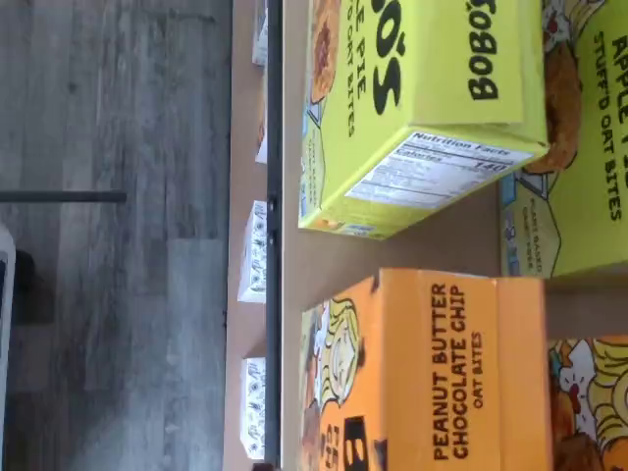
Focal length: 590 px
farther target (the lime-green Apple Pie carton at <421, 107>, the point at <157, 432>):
point at <157, 432>
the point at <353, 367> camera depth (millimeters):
186
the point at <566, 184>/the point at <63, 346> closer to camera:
point at <566, 184>
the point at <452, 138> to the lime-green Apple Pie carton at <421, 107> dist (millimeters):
15
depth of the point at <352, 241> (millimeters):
322
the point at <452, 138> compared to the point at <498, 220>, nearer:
point at <452, 138>
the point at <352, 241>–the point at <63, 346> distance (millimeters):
779
